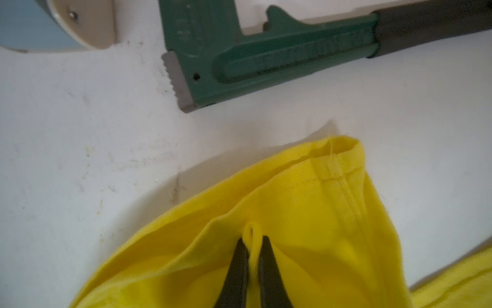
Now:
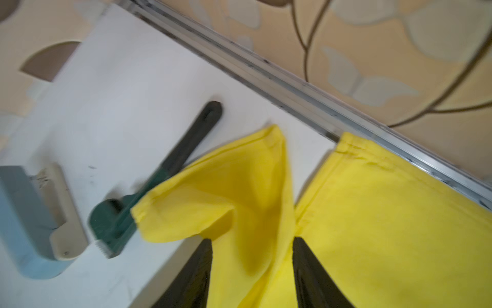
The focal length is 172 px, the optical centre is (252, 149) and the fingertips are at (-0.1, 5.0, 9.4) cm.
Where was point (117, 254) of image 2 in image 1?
[198, 108]
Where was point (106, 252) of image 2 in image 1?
[180, 91]
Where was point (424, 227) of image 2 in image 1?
out of view
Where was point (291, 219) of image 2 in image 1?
out of view
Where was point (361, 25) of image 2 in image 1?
out of view
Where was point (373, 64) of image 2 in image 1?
out of view
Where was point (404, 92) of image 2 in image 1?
out of view
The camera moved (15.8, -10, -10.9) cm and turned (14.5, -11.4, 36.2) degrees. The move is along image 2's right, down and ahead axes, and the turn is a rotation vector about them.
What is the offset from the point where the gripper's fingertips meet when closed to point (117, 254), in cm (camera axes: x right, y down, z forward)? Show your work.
Same point in image 1: (198, 108)
Lens distortion: small
Corrected for the turn = (198, 108) rotated by (-14.5, 11.4, -36.2) degrees = (232, 178)
Shift in x = 232 - 117 = 115 px
Pixels from centre = 232 - 252 = -20 px
Depth = (focal length * move right - pixels from centre * move ahead) / shift = (172 * 15.8 - (-20) * (-10.9)) / 115 = (2717.6 - 218) / 115 = 2499.6 / 115 = 21.7 cm
Right of the camera ~ -17.0 cm
Down from the camera ~ 12.4 cm
From the fingertips = (right, down, depth) - fingertips = (-17.0, 12.4, 21.7) - (-0.1, 5.0, 9.4) = (-16.9, 7.4, 12.3) cm
Would closing now pinch that exact spot? no
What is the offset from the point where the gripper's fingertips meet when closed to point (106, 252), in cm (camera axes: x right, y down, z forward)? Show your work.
Same point in image 1: (180, 91)
Lens distortion: small
Corrected for the turn = (180, 91) rotated by (-14.5, 11.4, -36.2) degrees = (211, 175)
Shift in x = 211 - 106 = 105 px
Pixels from centre = 211 - 252 = -41 px
Depth = (focal length * move right - pixels from centre * move ahead) / shift = (172 * 15.8 - (-41) * (-10.9)) / 105 = (2717.6 - 446.9) / 105 = 2270.7 / 105 = 21.6 cm
Right of the camera ~ -18.3 cm
Down from the camera ~ 12.0 cm
From the fingertips = (right, down, depth) - fingertips = (-18.3, 12.0, 21.6) - (-0.1, 5.0, 9.4) = (-18.2, 7.0, 12.2) cm
Would closing now pinch that exact spot? no
